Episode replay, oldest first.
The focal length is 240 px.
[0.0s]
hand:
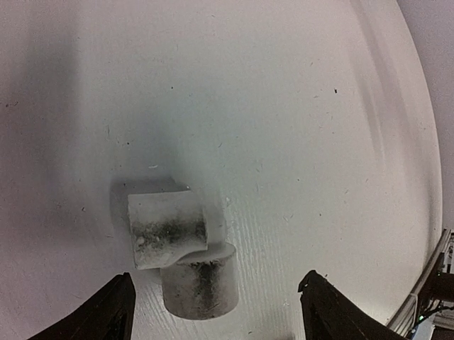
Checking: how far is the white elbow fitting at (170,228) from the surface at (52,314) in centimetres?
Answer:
8.9
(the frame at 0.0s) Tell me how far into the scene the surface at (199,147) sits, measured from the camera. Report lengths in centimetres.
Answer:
13.7
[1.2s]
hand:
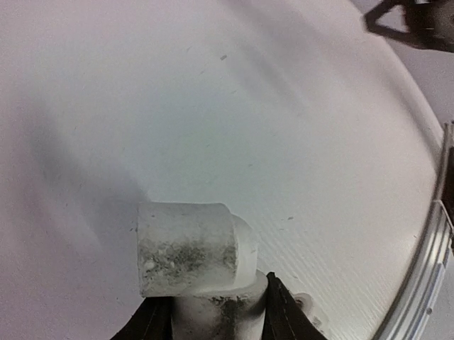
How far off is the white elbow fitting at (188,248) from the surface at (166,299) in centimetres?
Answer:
2.2
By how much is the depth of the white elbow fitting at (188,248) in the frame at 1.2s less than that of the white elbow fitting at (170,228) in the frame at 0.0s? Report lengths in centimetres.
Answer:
2.5
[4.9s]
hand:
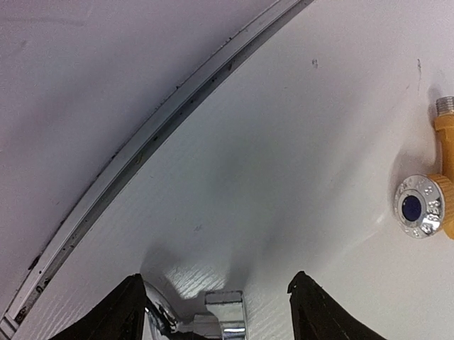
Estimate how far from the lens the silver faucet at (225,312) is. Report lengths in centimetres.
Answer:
12.6
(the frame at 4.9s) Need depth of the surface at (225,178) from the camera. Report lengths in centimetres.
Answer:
13.3
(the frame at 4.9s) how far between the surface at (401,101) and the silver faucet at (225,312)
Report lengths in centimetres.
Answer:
18.3
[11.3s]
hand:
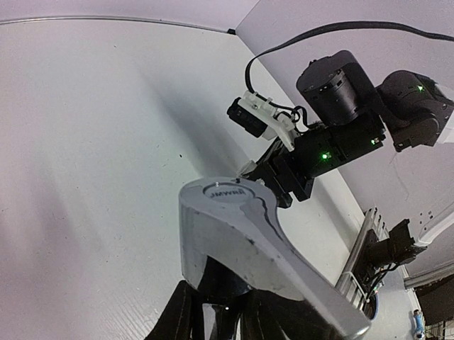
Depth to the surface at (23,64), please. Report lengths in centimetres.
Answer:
25.8
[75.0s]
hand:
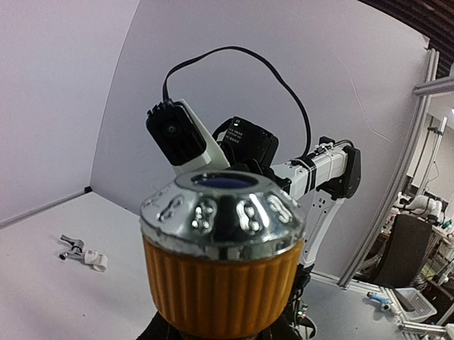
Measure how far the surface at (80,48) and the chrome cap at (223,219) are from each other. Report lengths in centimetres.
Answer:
78.6
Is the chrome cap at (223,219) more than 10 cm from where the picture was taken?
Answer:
No.
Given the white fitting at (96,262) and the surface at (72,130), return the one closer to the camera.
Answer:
white fitting at (96,262)
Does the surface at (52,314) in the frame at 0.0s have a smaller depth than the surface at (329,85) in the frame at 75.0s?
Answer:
Yes.
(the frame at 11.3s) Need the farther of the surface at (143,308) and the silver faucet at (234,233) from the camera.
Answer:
surface at (143,308)
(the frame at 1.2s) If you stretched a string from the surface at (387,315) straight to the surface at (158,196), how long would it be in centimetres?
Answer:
29.8
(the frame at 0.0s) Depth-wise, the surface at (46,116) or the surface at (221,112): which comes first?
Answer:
surface at (46,116)
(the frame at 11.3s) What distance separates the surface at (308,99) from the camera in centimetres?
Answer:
22.1
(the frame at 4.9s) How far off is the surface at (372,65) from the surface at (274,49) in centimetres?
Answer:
7.2
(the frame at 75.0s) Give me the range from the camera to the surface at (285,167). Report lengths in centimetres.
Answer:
38.6
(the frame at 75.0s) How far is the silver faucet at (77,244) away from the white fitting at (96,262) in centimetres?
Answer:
8.3
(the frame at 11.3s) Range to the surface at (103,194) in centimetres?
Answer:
25.4
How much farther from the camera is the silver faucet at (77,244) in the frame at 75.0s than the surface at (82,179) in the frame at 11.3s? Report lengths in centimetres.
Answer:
27.2
